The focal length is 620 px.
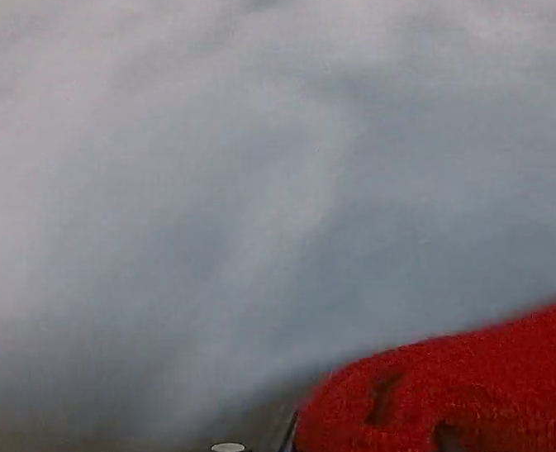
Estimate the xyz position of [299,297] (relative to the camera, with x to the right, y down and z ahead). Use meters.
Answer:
(0.008, 0.027, 0.232)

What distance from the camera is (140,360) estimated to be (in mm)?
213

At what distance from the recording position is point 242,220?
24.3cm

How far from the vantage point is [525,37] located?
325mm

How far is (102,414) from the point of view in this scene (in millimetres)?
202

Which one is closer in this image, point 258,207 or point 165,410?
point 165,410

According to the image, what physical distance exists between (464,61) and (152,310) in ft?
0.669

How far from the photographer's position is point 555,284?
9.90 inches

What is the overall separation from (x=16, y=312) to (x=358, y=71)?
18.7cm

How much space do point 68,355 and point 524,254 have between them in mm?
193

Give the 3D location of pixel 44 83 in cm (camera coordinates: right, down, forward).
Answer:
(-10.6, -6.4, 25.9)

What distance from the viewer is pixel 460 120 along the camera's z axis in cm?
28.7

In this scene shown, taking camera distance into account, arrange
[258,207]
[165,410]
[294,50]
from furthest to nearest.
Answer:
[294,50] > [258,207] > [165,410]

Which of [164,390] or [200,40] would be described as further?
[200,40]

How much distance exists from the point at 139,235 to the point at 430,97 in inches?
6.06

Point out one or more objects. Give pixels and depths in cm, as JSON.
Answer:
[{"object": "pale blue sheet", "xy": [262, 95], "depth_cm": 27.2}]

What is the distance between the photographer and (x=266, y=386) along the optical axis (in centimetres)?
21.5

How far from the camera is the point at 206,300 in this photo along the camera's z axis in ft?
0.741
